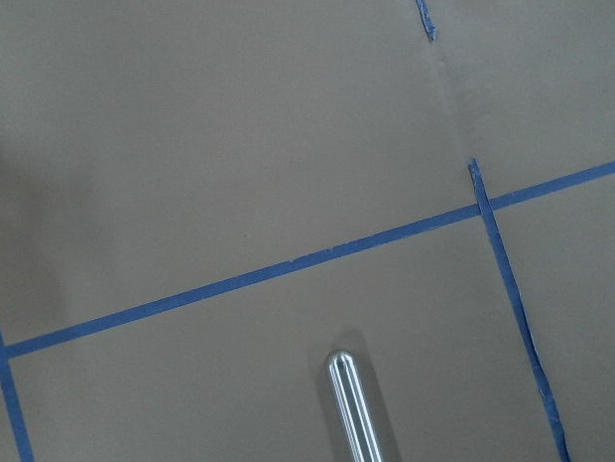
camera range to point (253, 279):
36.7 cm
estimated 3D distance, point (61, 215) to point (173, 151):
10.0 cm
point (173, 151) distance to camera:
37.2 cm
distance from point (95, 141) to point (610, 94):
43.3 cm
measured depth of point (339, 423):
36.0 cm
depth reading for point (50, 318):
35.8 cm
